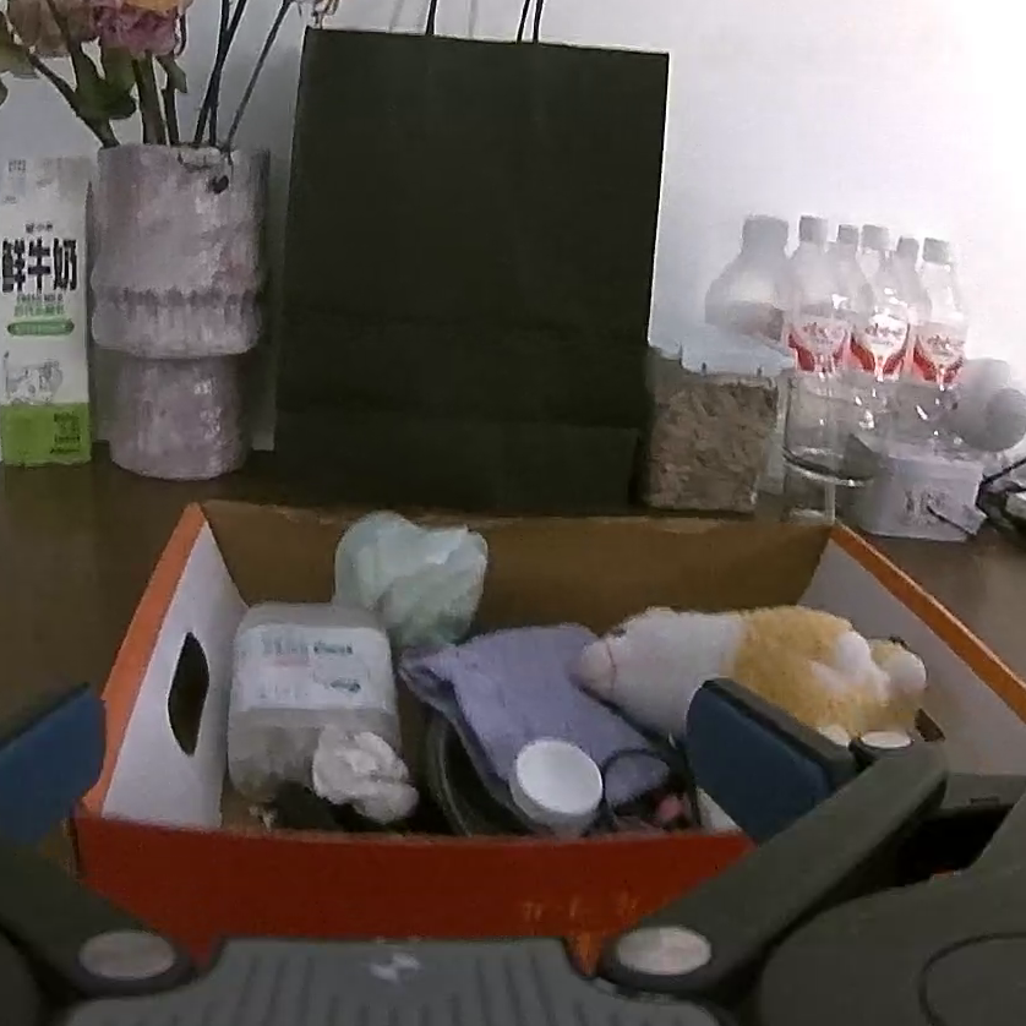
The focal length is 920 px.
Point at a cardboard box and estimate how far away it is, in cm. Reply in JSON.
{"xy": [157, 850], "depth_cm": 21.4}
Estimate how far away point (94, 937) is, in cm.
6.0
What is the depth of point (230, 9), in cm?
53.9
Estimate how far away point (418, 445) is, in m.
0.64
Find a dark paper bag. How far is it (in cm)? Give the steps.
Position in the image: (469, 247)
Opposite edges: (285, 252), (651, 275)
Apparent span = √((651 − 285)² + (275 − 252)²) = 367 px
Actual span ≈ 24.9 cm
Distance from the camera = focal length × actual span ÷ apparent span = 920 × 24.9 ÷ 367 = 62.4 cm
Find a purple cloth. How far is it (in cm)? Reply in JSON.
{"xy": [511, 689], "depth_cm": 32.6}
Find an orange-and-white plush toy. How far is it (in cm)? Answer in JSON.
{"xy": [803, 661], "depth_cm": 28.5}
